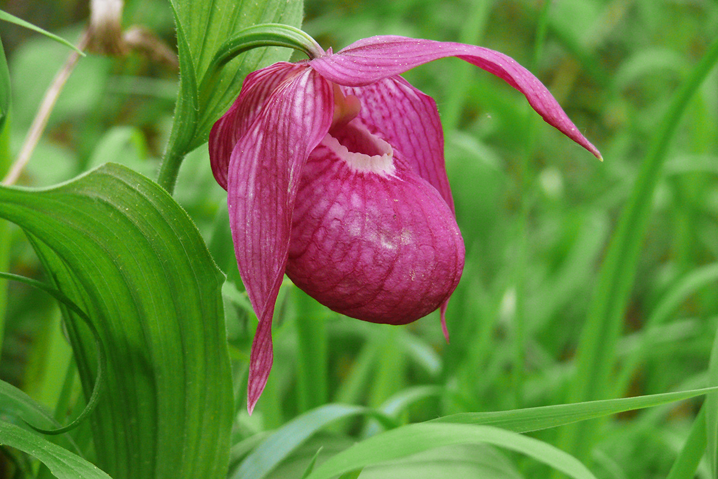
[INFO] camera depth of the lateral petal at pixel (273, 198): 18.0 cm
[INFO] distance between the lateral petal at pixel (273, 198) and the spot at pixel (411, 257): 3.0 cm
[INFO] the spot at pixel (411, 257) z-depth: 18.1 cm
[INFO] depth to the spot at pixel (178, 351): 19.6 cm
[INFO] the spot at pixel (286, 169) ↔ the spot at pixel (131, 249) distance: 3.5 cm
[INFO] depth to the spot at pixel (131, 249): 18.1 cm
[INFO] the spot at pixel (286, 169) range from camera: 18.0 cm
